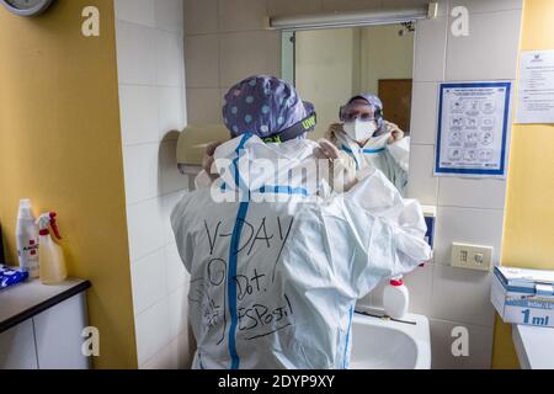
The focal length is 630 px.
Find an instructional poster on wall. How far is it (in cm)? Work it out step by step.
Position in the image: (473, 129)
Endpoints: (467, 176), (479, 83)
Size in the image = sqrt((479 - 467)**2 + (176 - 83)**2) = 94 px
Physical size ~ 29.0 cm
Depth = focal length * physical size / size in the image = 630 * 29.0 / 94 = 194.4 cm
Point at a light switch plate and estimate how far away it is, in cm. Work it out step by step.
Position in the image: (472, 256)
Endpoints: (452, 254), (491, 260)
Size in the image = sqrt((491 - 452)**2 + (260 - 254)**2) = 39 px
Physical size ~ 12.6 cm
Depth = focal length * physical size / size in the image = 630 * 12.6 / 39 = 203.5 cm
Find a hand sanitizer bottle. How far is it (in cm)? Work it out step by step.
Position in the image: (27, 239)
Endpoints: (24, 200), (31, 277)
Size in the image = sqrt((31 - 24)**2 + (277 - 200)**2) = 77 px
Physical size ~ 26.5 cm
Depth = focal length * physical size / size in the image = 630 * 26.5 / 77 = 216.8 cm
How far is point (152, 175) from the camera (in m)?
2.187
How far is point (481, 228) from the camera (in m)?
1.988
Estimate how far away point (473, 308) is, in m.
2.039
